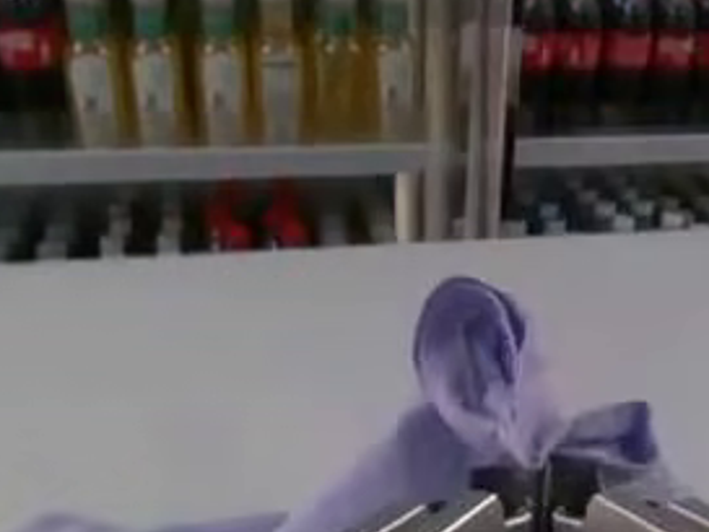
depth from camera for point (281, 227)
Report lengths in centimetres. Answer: 116.6
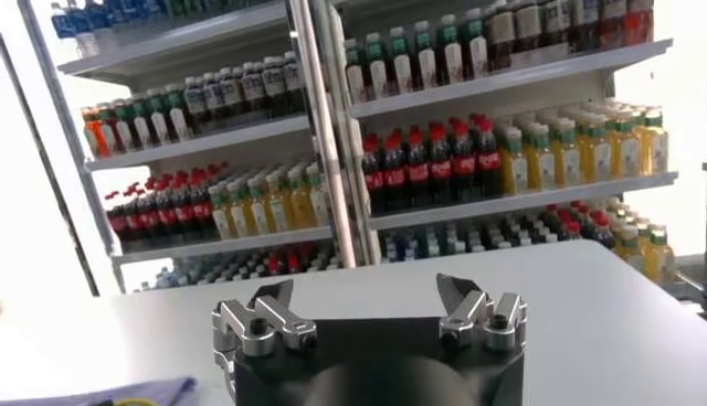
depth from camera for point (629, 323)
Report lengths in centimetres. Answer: 38.2
